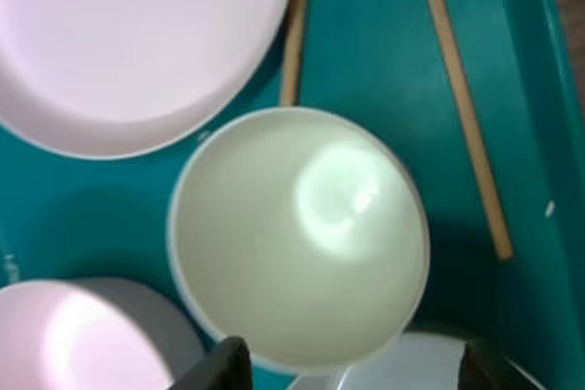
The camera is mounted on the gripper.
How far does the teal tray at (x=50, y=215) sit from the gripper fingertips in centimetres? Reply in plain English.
The gap between the jaw tips and the teal tray is about 23.3 cm.
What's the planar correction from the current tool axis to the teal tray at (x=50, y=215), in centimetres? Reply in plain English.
In the gripper frame, pointing the fingers straight at the teal tray at (x=50, y=215) calls for a shift of 15.4 cm left and 6.2 cm down.
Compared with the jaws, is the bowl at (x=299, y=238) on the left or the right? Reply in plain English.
Aligning the TCP with the bowl at (x=299, y=238) requires a shift to the left.
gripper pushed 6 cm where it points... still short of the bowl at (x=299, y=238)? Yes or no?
yes
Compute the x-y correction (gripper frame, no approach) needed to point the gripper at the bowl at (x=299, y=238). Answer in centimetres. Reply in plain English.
To line the gripper up with the bowl at (x=299, y=238) in its own frame, it should move 2.3 cm left and 4.7 cm down.
